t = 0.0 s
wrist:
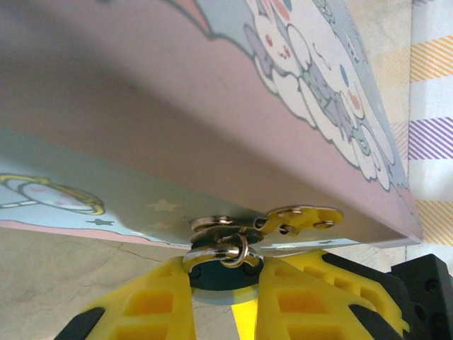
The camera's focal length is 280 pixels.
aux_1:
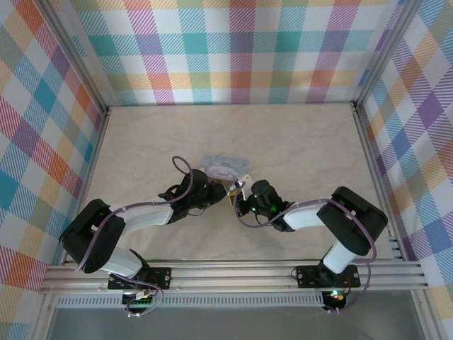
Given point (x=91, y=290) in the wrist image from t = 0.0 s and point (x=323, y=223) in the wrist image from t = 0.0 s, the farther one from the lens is point (x=91, y=290) in the wrist image from t = 0.0 s.
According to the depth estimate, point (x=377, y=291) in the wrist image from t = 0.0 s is 0.112 metres from the camera.
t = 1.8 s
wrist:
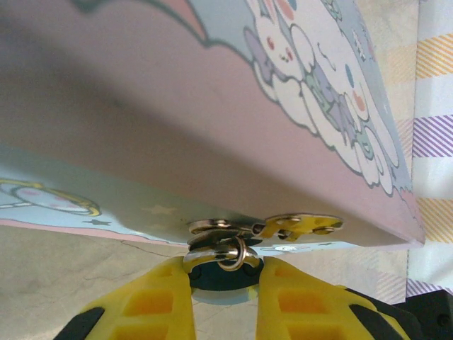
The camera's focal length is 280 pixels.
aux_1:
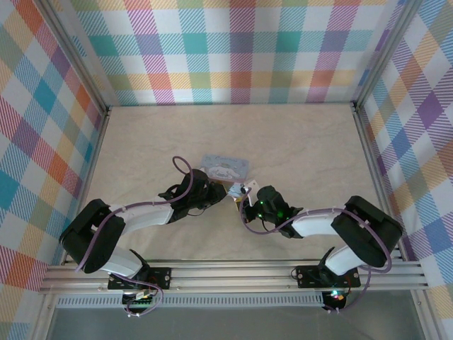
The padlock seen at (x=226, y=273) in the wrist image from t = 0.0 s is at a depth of 0.087 metres.
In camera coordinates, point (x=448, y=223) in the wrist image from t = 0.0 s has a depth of 0.557 metres.
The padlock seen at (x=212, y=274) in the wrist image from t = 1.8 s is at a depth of 0.086 metres.
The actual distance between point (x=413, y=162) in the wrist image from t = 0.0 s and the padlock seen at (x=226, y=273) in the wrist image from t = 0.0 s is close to 0.673 metres.
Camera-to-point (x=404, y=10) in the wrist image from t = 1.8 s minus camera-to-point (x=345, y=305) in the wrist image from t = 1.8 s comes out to 0.429 metres.
